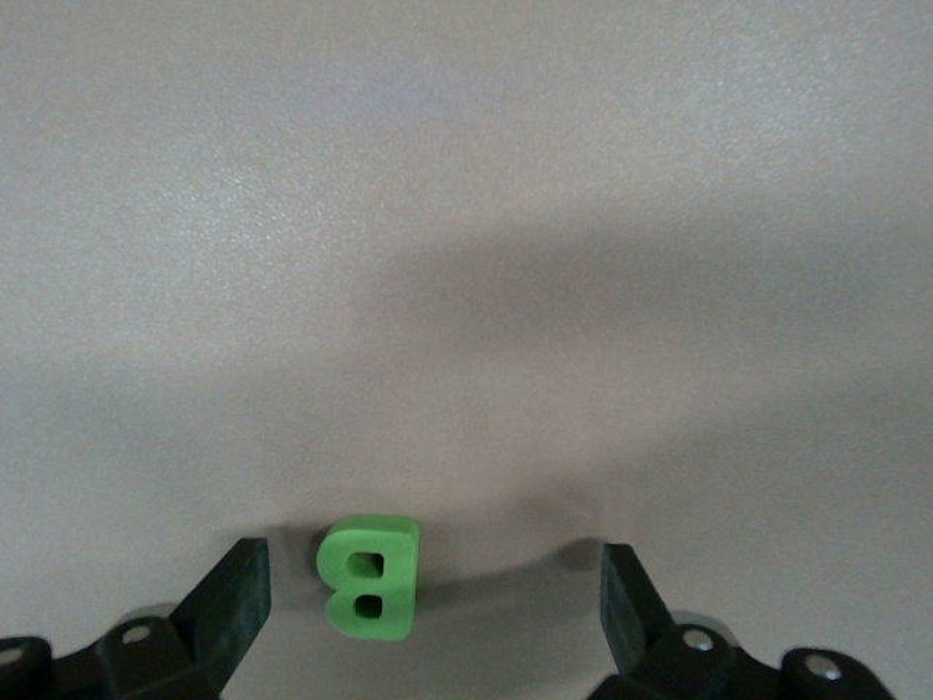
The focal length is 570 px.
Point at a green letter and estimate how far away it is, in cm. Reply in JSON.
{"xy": [368, 554], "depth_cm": 14.9}
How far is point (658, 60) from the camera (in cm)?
12.8
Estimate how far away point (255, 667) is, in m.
0.16
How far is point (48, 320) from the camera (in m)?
0.14
